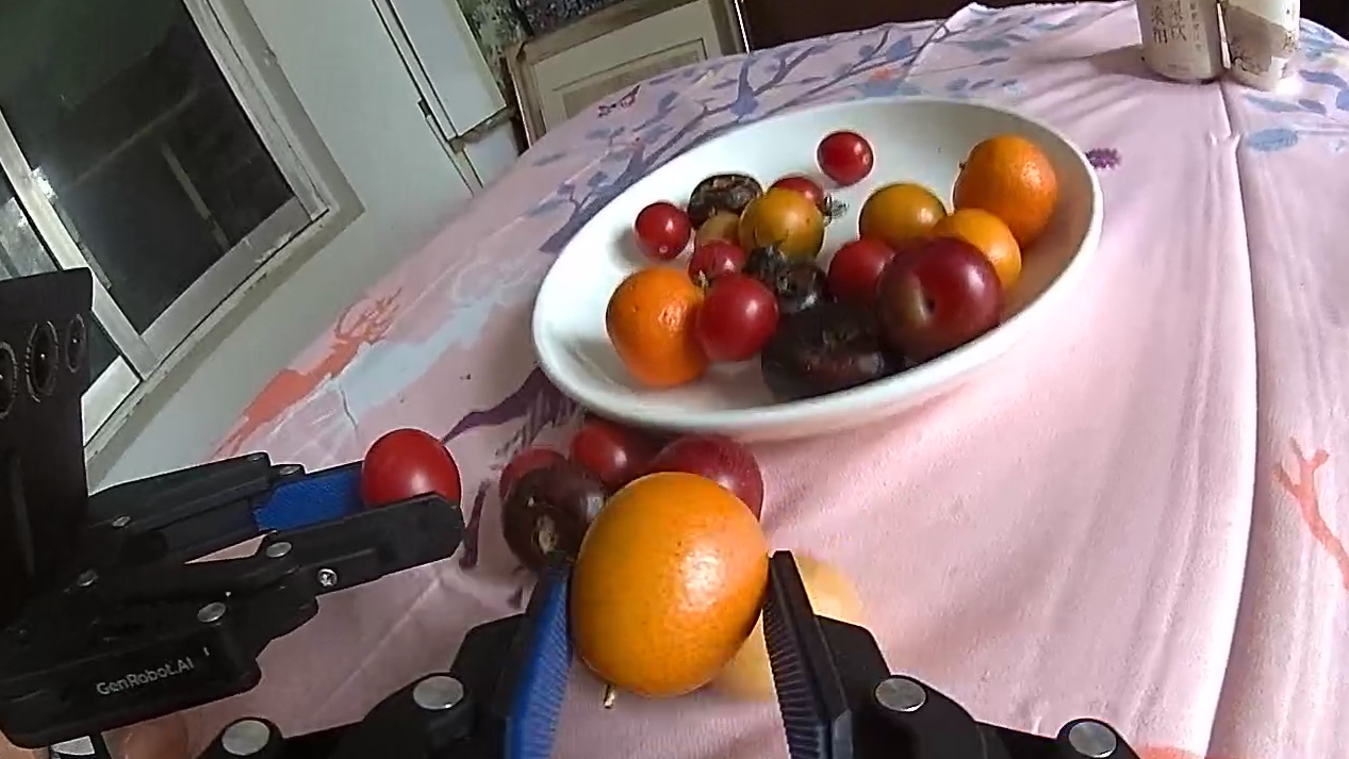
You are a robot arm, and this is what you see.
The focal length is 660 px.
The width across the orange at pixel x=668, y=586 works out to 32 millimetres.
